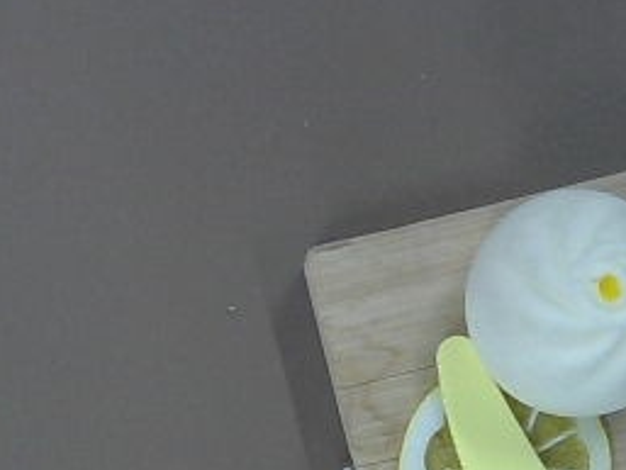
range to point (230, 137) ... 0.340 metres
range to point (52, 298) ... 0.331 metres
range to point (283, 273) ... 0.333 metres
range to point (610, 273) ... 0.279 metres
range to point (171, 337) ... 0.329 metres
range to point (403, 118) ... 0.342 metres
